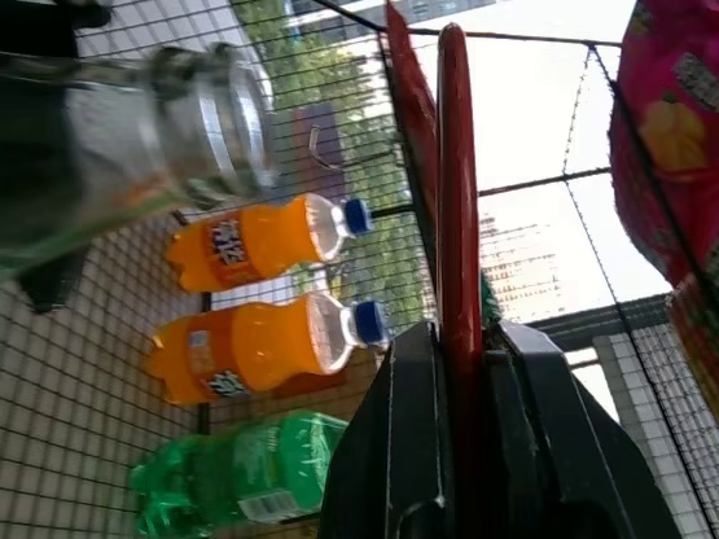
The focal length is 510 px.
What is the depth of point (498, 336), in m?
0.087
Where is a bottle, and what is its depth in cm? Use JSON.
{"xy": [245, 245], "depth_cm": 38.4}
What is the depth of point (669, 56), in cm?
27.7
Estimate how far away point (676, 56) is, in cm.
27.2
